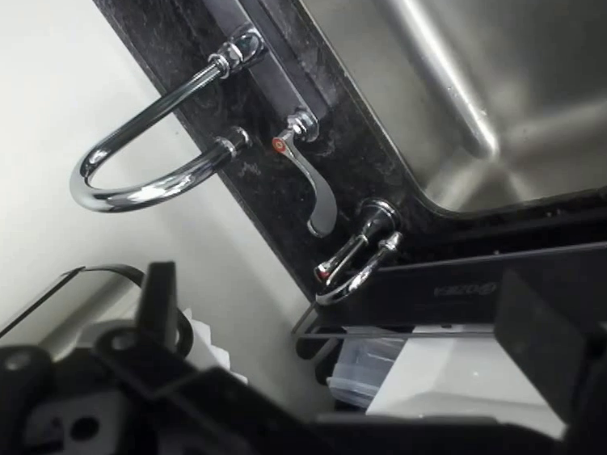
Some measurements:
[INFO] the surface at (379, 247) depth (from camera): 63.9 cm.
[INFO] the surface at (247, 126) rearward offset from the surface at (72, 329): 31.5 cm.
[INFO] the surface at (482, 139) camera range: 70.1 cm.
